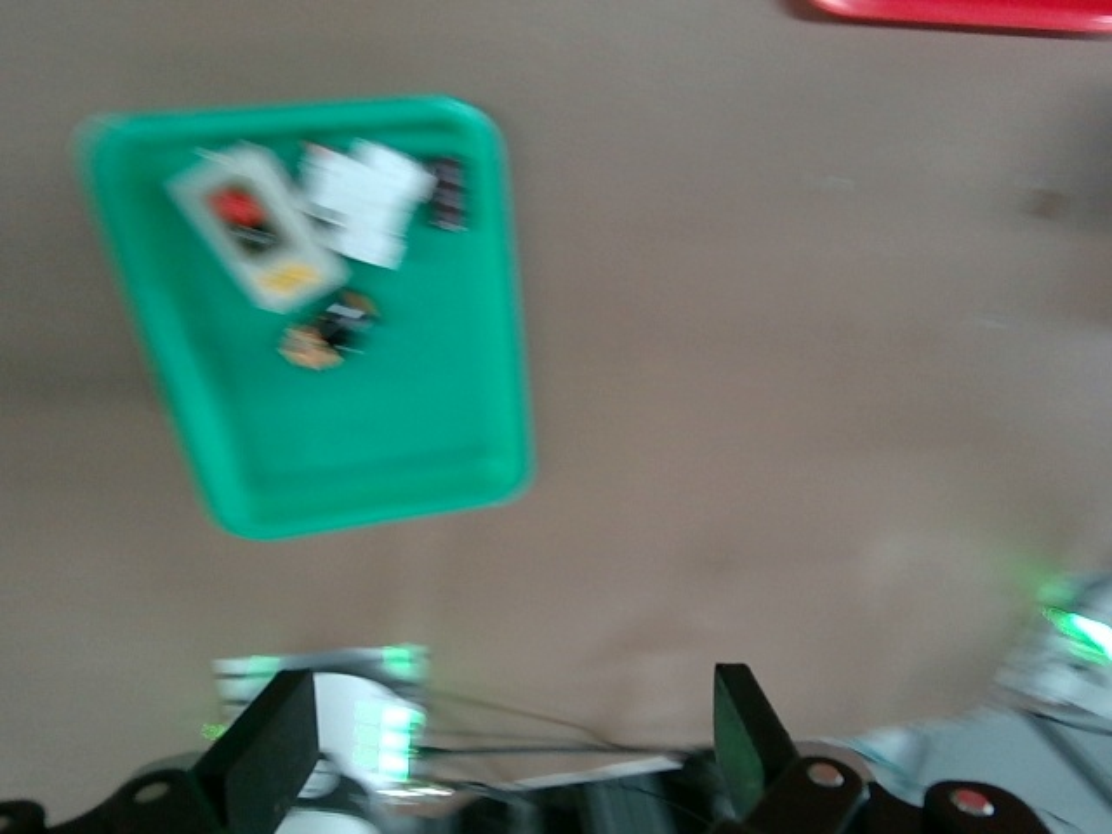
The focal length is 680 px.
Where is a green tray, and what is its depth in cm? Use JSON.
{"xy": [410, 430], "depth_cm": 58.1}
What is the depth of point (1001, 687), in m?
0.95
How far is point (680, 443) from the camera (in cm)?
64.3
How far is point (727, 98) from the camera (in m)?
0.50
